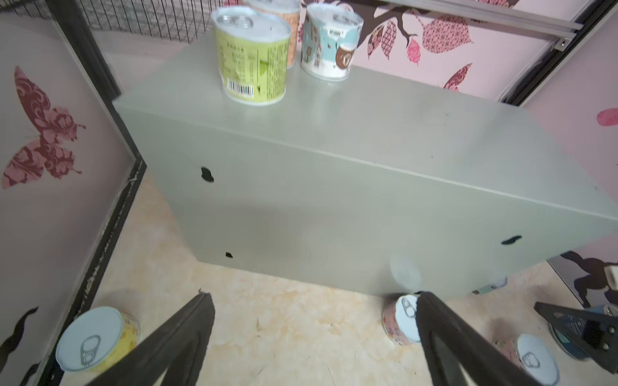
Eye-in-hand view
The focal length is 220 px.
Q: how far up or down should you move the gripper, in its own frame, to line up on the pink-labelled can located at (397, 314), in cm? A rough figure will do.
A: 30cm down
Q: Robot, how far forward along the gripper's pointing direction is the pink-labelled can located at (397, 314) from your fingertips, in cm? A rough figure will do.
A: approx. 20cm
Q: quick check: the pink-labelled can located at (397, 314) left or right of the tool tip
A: right
